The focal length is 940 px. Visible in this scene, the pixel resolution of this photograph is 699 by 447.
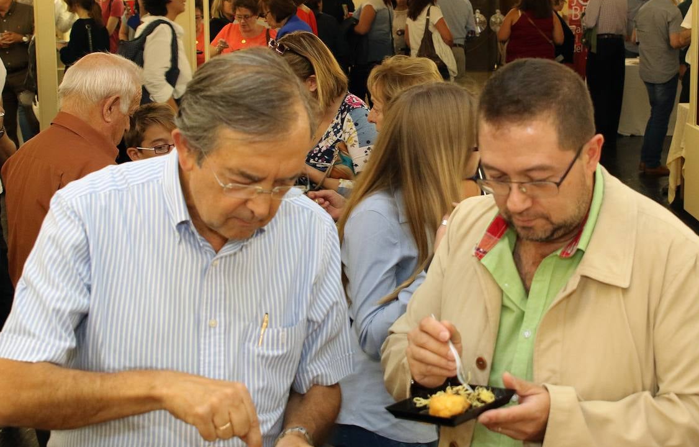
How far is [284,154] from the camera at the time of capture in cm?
170

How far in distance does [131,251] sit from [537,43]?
9.05 m

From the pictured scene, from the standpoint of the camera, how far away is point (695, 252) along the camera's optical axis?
175 centimetres

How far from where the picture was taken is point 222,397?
1.58 meters

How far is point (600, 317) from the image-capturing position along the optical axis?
179 centimetres

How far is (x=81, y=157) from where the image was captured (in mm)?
3355

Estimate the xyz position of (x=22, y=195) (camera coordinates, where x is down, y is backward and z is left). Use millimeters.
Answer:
(-96, -3284, 1139)

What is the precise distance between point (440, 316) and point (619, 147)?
10.2 meters

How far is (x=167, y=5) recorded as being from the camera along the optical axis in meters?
6.22

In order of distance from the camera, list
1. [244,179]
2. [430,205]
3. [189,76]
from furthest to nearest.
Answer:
[189,76], [430,205], [244,179]

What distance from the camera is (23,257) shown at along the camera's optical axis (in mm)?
3282

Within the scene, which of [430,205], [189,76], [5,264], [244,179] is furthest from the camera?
[189,76]

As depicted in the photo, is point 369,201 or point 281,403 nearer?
point 281,403

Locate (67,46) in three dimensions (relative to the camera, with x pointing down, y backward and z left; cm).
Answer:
(-133, -706, 211)

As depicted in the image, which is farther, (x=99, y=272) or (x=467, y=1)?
(x=467, y=1)

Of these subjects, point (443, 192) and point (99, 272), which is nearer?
point (99, 272)

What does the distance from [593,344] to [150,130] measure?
267 centimetres

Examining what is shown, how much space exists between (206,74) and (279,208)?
0.33m

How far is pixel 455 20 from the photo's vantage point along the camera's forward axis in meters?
10.5

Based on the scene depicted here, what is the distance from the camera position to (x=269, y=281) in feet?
6.10

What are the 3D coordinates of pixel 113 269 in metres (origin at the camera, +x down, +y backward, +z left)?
(0.08, -1.74, 0.44)

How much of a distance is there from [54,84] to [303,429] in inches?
184

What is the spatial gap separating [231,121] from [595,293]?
756 millimetres
